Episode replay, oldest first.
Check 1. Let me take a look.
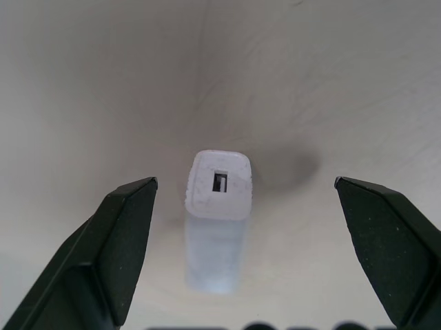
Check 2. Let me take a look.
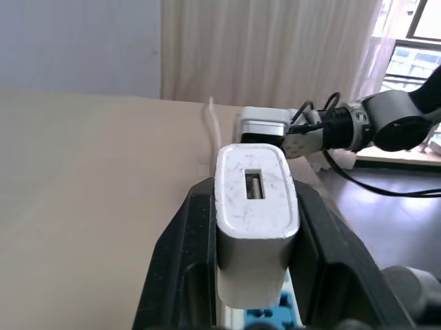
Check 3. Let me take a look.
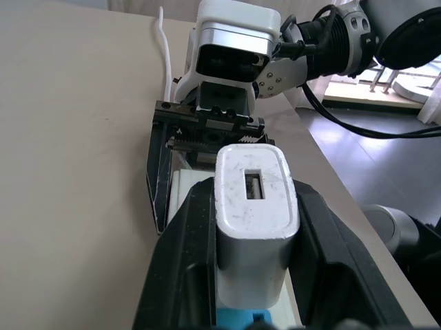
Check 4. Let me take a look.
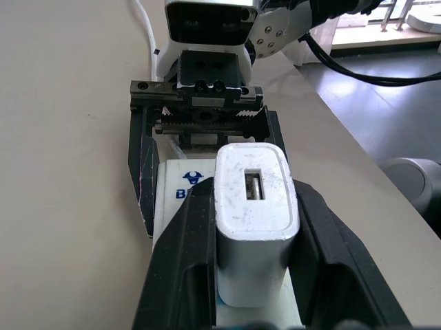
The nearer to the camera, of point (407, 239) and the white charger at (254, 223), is the white charger at (254, 223).
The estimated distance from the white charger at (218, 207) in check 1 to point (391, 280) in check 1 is 0.05 m.
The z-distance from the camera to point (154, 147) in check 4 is 0.15 m.
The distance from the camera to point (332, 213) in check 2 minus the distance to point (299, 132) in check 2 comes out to -0.27 m.
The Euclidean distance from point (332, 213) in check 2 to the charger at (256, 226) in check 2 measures 0.02 m.
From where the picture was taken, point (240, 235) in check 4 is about 0.07 m away.
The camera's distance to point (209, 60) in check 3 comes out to 0.16 m.
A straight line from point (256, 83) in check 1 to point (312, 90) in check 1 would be 0.02 m long.
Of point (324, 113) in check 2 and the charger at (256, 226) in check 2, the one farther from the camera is point (324, 113) in check 2.
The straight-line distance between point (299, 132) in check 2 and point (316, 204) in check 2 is 0.28 m.
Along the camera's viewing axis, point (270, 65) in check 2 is 1.28 m out.
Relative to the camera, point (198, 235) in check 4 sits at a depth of 0.07 m.
